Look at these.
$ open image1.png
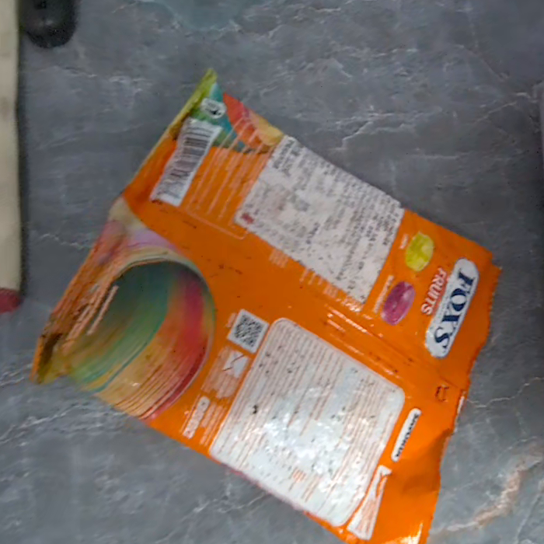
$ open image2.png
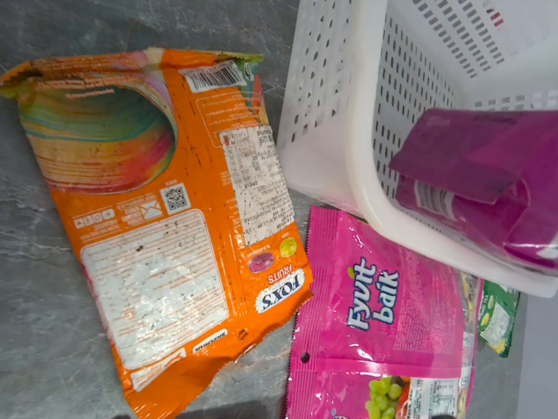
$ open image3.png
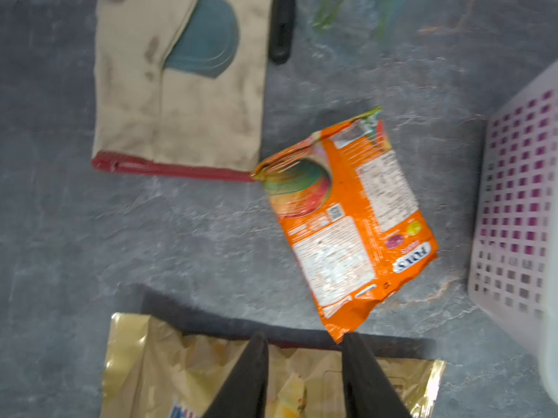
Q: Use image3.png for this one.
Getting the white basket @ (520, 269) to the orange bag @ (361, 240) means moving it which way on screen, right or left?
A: Left
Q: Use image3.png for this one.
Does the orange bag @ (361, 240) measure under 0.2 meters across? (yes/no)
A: Yes
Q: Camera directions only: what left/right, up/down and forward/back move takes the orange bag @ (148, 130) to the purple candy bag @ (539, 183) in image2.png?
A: 0.192 meters to the right, 0.020 meters down, 0.015 meters forward
